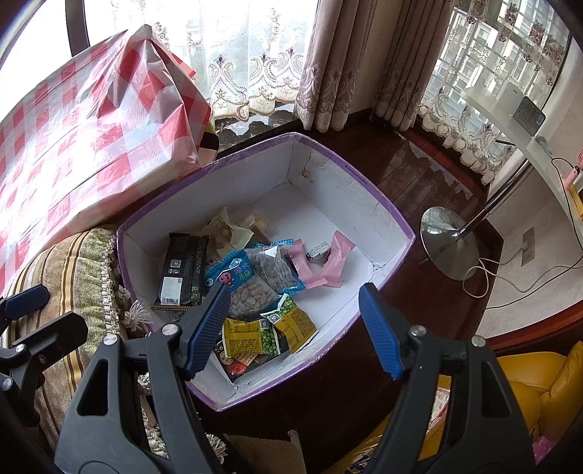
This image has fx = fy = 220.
greater camera distance (pixel (x=313, y=399), pixel (x=429, y=203)) - Pixel (x=429, y=203)
true distance pixel (x=313, y=399) to pixel (x=271, y=110) - 130.8 cm
pixel (x=429, y=203) distance from pixel (x=262, y=409) - 136.5 cm
nearer of pixel (x=262, y=409) and pixel (x=438, y=179) - Pixel (x=262, y=409)
greater camera distance (pixel (x=334, y=356), pixel (x=377, y=159)) - Pixel (x=377, y=159)
